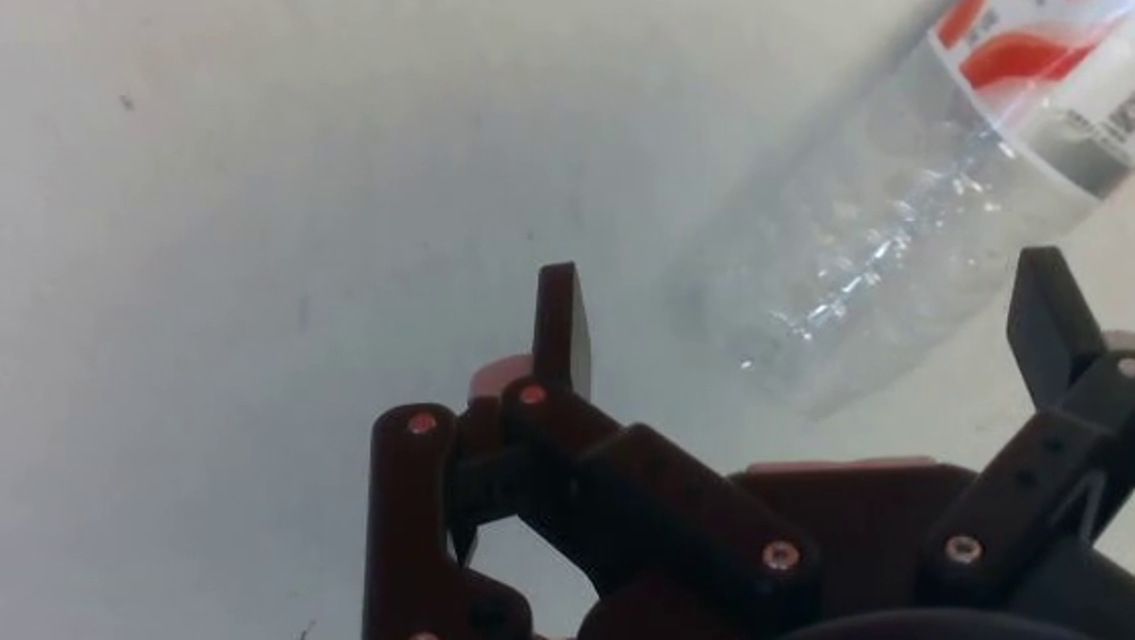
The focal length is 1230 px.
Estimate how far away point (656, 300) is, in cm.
42.6
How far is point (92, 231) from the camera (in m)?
0.388
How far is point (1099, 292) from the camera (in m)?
0.442
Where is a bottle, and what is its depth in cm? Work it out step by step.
Location: (970, 173)
Opposite edges: (911, 43), (1073, 224)
Apparent span = √((1073 − 911)² + (224 − 43)²) = 243 px
Physical span ≈ 7.0 cm
Depth = focal length × physical span ÷ apparent span = 1230 × 7.0 ÷ 243 = 35.4 cm
